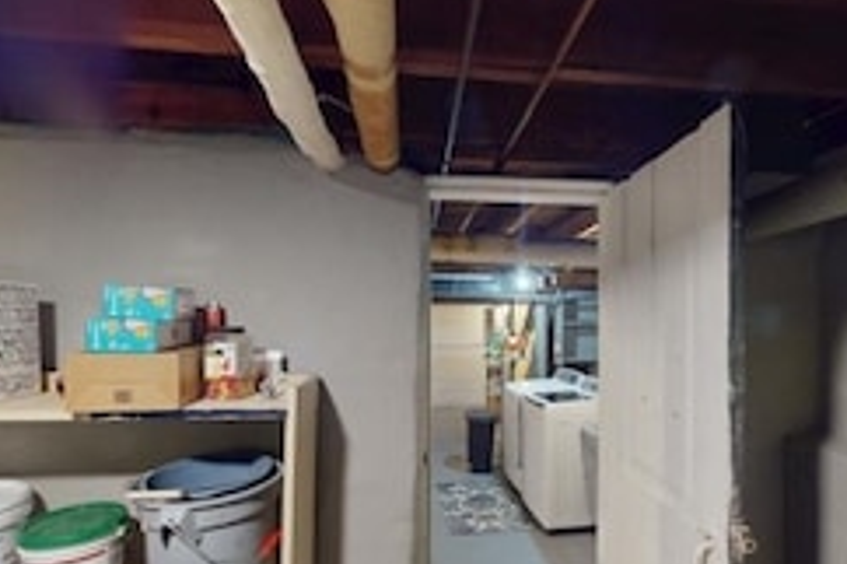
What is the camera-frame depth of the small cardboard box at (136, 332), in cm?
124.5
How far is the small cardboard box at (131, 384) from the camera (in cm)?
121.7
